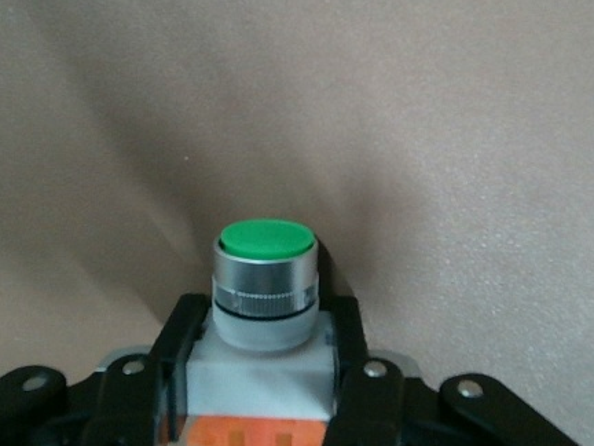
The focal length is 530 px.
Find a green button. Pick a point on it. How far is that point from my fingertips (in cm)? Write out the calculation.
Where the fingertips would meet: at (267, 348), depth ≈ 16.4 cm
Green button: at (271, 240), depth ≈ 13.2 cm
Ahead = object depth − fingertip depth = 13.2 − 16.4 = -3.2 cm
Right of the fingertips ≈ 0.3 cm
Down from the fingertips ≈ -3.9 cm
Distance = √(ahead² + right² + down²) = √((-3.2)² + 0.3² + (-3.9)²) = 5.1 cm
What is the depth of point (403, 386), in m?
0.113
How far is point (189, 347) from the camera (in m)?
0.134
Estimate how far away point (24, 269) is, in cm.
15.6
